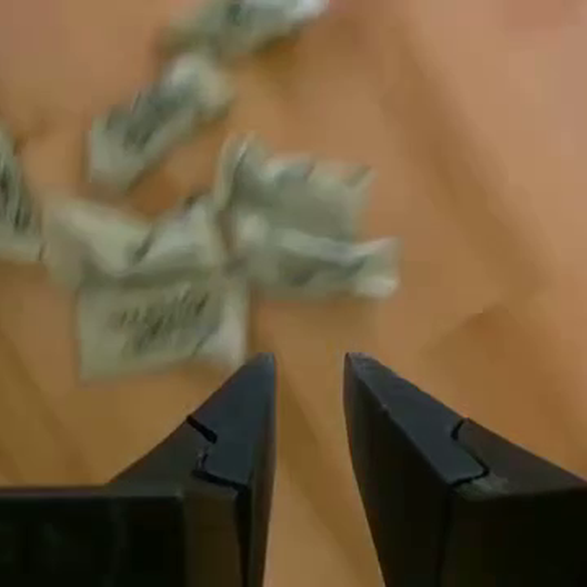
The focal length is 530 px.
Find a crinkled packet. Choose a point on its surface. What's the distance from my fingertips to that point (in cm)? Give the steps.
Where the fingertips would meet: at (322, 381), depth: about 10.9 cm
Crinkled packet: at (149, 124), depth: about 18.4 cm
Ahead = object depth - fingertip depth = 18.4 - 10.9 = 7.5 cm
Right of the fingertips: about -5.3 cm
Down from the fingertips: about -7.6 cm
Total distance = sqrt(ahead^2 + right^2 + down^2) = sqrt(7.5^2 + (-5.3)^2 + (-7.6)^2) = 11.9 cm
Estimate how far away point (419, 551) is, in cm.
7.0
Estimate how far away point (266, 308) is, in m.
0.181
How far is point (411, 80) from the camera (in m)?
0.190
